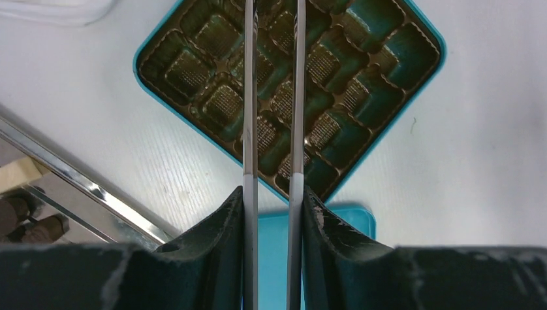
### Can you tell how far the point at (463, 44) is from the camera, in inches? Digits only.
11.3

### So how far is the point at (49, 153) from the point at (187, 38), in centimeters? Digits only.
16.2

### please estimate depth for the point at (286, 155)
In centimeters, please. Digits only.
23.8

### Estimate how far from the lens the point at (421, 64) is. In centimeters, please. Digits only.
23.5

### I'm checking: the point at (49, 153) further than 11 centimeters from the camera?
yes

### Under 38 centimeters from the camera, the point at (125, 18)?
yes

